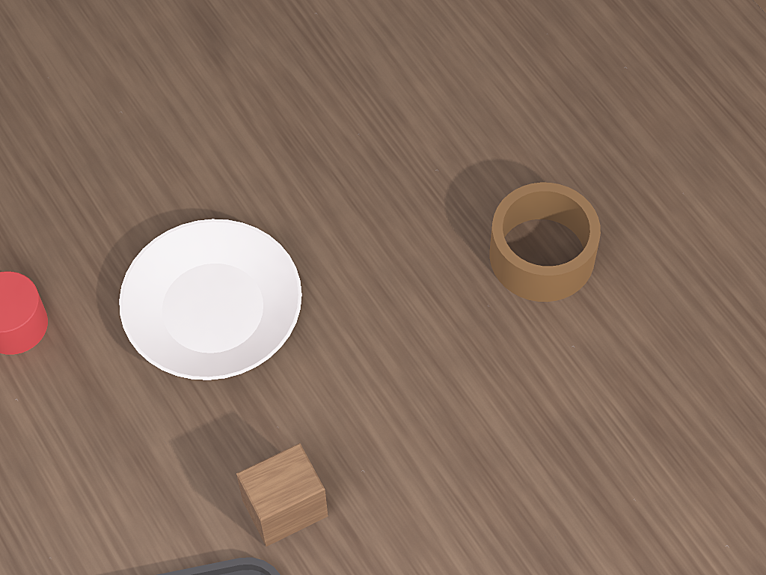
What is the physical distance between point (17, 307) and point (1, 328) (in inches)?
0.91

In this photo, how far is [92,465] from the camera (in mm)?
1365

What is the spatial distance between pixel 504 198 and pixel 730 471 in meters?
0.304

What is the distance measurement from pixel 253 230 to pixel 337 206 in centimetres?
8.6

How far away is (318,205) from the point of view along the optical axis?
4.871 ft

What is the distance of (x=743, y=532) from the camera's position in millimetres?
1332

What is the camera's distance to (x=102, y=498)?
135.1cm

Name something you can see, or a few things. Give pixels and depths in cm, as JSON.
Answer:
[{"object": "plate", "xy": [210, 299], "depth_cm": 143.5}]

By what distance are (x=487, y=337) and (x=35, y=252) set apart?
0.413m

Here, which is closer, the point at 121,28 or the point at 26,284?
the point at 26,284

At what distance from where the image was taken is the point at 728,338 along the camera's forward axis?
4.647 ft

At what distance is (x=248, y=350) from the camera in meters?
1.404

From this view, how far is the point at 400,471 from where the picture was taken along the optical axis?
1.360 meters

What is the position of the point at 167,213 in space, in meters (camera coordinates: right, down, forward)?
(-0.196, -0.067, 1.482)

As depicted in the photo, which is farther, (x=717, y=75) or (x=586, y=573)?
(x=717, y=75)

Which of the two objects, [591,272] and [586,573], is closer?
[586,573]

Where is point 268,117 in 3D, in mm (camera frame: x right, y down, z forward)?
(-107, -159, 1531)

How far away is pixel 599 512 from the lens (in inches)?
52.80
